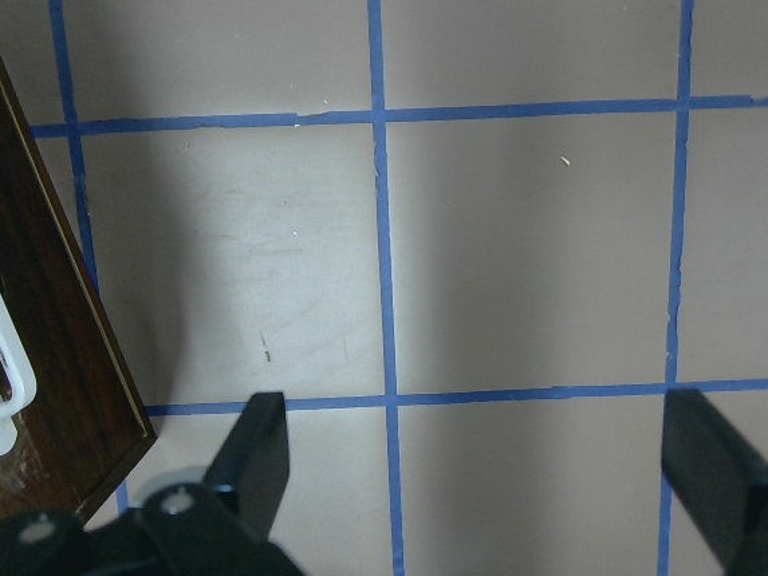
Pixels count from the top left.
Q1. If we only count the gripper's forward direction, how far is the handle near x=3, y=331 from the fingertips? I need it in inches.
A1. Something like 6.9 in.

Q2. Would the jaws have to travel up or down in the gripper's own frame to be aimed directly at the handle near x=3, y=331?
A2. It's down in the gripper's frame.

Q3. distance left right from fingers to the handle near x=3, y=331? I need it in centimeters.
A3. Approximately 25.0 cm to the left.

